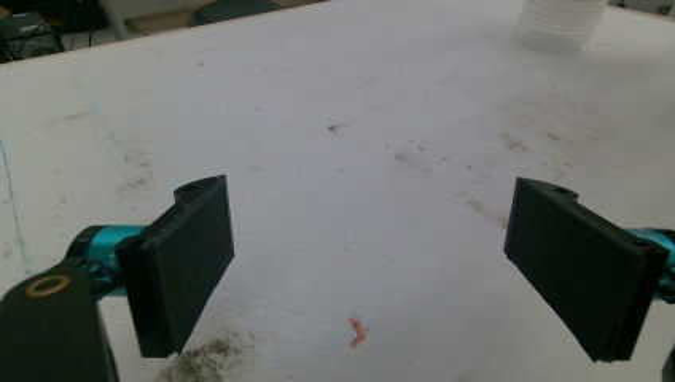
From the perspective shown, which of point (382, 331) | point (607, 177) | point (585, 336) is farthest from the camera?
point (607, 177)

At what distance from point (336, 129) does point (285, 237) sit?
3.87 inches

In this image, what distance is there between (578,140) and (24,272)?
311 mm

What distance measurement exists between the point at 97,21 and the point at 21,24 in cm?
52.3

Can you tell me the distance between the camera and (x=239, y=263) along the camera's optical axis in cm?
14.8

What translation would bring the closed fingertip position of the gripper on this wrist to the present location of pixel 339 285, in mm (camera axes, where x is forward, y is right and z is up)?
(27, -9, -31)

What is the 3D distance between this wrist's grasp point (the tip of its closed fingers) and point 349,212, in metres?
0.06

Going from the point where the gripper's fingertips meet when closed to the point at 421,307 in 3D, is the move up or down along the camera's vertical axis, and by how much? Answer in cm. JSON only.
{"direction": "down", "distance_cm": 3.8}

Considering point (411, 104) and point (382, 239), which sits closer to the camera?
point (382, 239)

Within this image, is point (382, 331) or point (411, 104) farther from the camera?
point (411, 104)

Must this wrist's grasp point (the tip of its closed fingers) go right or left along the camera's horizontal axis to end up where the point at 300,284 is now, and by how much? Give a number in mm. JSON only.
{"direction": "left", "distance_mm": 25}

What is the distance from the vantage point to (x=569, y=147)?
22.4cm

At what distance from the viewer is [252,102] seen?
0.846 feet

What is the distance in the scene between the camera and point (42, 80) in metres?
0.28

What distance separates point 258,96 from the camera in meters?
0.27

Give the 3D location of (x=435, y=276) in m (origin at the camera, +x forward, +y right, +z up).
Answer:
(0.145, 0.041, -0.036)

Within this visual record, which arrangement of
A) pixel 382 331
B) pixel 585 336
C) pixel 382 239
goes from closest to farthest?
pixel 585 336 → pixel 382 331 → pixel 382 239

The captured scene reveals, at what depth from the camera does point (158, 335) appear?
63mm

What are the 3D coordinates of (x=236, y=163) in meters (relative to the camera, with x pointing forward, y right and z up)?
(0.202, -0.059, 0.016)

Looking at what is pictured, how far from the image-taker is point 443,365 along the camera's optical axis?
11.7 cm

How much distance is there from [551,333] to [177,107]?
257mm

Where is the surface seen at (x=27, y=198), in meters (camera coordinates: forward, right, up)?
(0.175, -0.158, -0.004)

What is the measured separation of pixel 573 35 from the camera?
1.069 feet

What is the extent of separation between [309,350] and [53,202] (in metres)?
0.15

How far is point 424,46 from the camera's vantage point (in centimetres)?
36.1

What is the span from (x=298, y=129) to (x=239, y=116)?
0.148ft

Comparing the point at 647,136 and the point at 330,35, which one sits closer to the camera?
the point at 647,136
